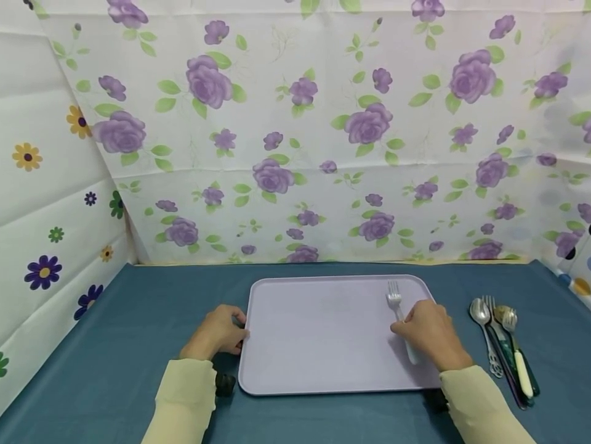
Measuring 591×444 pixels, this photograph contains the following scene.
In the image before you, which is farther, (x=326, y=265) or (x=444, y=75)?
(x=326, y=265)

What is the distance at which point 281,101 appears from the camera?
527 millimetres

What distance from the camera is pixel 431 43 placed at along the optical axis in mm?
480

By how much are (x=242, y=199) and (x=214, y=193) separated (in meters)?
0.059

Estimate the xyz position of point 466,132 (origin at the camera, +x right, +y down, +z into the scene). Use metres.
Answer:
(0.323, -0.188, 0.569)

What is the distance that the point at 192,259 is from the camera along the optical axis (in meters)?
0.739

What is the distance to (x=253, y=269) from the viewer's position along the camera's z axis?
730mm

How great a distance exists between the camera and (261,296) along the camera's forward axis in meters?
0.629

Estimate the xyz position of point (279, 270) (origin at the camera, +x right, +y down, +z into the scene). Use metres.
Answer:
(-0.039, 0.129, 0.730)

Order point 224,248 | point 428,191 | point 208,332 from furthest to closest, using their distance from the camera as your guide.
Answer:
point 224,248
point 428,191
point 208,332

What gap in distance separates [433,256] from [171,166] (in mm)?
637

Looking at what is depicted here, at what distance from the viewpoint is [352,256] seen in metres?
0.752

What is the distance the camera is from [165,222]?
2.210 feet

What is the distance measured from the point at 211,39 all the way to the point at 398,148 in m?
0.384

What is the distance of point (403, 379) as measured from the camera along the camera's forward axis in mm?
476

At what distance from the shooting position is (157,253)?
0.716 metres

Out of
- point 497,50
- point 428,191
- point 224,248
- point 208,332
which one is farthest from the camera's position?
point 224,248

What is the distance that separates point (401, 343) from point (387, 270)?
0.789 ft

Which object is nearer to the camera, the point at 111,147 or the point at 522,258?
the point at 111,147

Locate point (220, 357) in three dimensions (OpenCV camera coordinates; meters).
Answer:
(-0.125, 0.250, 0.504)

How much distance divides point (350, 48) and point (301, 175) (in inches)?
9.90

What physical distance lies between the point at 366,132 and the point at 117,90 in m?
0.431
